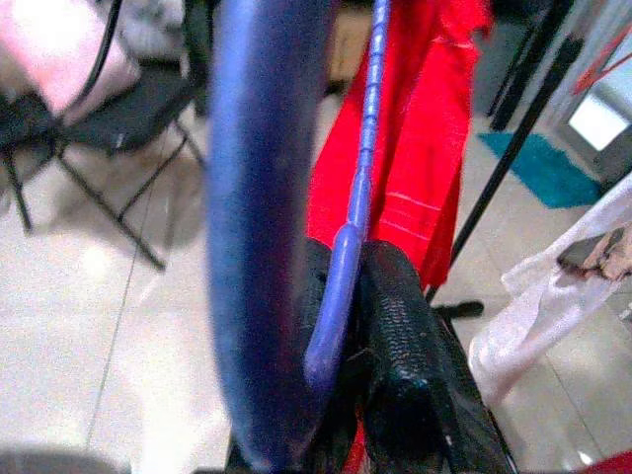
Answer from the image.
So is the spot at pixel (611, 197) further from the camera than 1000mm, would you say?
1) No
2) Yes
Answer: 1) No
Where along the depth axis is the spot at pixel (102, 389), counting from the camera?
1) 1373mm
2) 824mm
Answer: 2) 824mm
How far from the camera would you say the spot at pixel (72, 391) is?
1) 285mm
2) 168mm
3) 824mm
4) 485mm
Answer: 3) 824mm
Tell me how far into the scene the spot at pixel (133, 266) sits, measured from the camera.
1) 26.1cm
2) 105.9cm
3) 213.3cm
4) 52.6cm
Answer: 2) 105.9cm
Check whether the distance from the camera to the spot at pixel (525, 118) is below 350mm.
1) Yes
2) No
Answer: 2) No
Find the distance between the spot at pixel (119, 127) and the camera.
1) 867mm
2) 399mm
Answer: 1) 867mm
